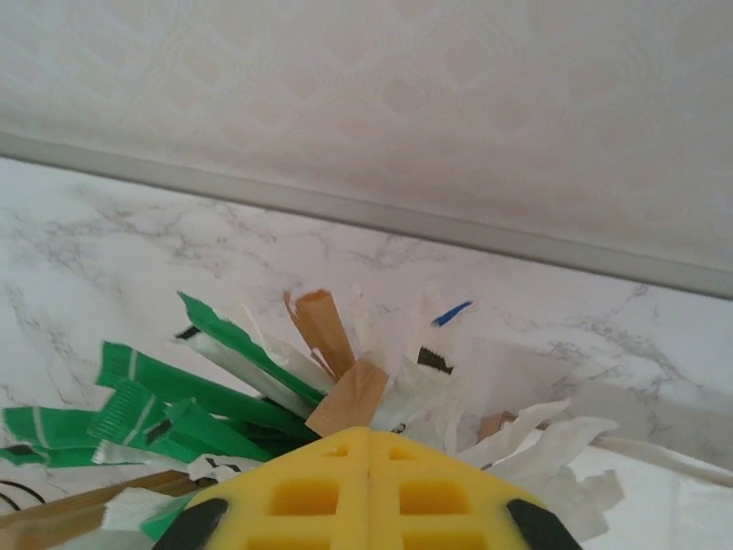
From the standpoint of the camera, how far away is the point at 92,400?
327mm

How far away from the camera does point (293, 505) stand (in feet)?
0.236

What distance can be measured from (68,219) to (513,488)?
427 millimetres

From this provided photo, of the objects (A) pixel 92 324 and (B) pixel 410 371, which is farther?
(A) pixel 92 324

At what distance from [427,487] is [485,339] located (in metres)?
0.279

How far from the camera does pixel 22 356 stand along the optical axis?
1.114 feet

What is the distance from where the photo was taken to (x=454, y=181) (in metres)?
0.339

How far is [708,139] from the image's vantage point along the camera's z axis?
24.8 cm

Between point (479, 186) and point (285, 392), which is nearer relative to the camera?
point (285, 392)

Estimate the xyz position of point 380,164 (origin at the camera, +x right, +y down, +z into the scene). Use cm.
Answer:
(1.1, -8.6, 33.9)

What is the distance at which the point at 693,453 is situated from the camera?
1.008 feet

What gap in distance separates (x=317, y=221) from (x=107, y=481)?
242 millimetres

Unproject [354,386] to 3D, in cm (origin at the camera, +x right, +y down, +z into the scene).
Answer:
(-0.3, 3.0, 12.6)

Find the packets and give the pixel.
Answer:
(172, 395)

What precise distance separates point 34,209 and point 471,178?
36.7 centimetres

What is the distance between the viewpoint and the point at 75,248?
372 millimetres

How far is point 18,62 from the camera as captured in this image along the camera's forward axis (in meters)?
0.320

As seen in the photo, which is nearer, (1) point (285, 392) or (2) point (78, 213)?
(1) point (285, 392)
